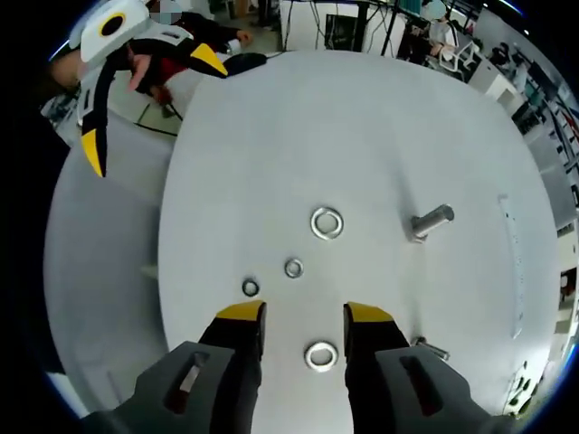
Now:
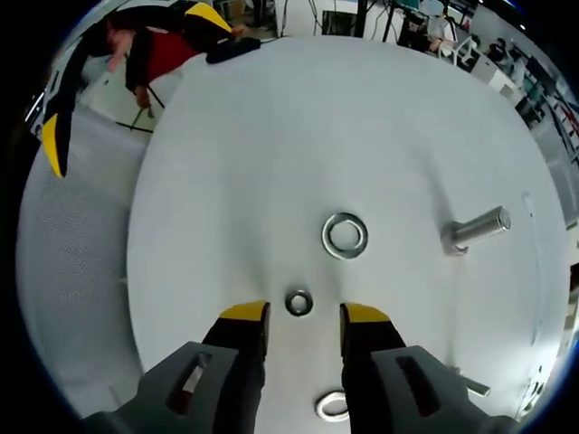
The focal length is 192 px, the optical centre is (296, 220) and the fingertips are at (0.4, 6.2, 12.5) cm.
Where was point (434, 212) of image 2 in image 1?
[398, 206]
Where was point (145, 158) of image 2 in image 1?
[170, 163]
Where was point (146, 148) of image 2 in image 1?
[171, 154]
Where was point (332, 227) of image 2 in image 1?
[318, 217]
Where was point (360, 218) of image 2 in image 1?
[339, 211]
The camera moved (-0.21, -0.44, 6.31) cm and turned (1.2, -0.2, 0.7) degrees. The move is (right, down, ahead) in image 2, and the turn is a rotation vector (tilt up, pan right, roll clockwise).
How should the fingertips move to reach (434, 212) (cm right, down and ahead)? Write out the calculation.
In image 1: (398, 206)
Lens distortion: too large to triangulate
Depth by eye ~ 13.7 cm
Right of the camera ~ 12.1 cm
Down from the camera ~ -0.7 cm
From the fingertips = (right, down, depth) - fingertips = (12.1, -0.7, 13.7) - (0.4, 6.2, 12.5) = (11.7, -6.9, 1.2) cm
Would the fingertips close on that exact spot? no
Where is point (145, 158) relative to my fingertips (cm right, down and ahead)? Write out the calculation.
In image 1: (170, 163)
Lens distortion: too large to triangulate
Depth by eye ~ 17.0 cm
Right of the camera ~ -18.3 cm
Down from the camera ~ -7.5 cm
From the fingertips = (right, down, depth) - fingertips = (-18.3, -7.5, 17.0) - (0.4, 6.2, 12.5) = (-18.7, -13.7, 4.5) cm
Would the fingertips close on that exact spot? no
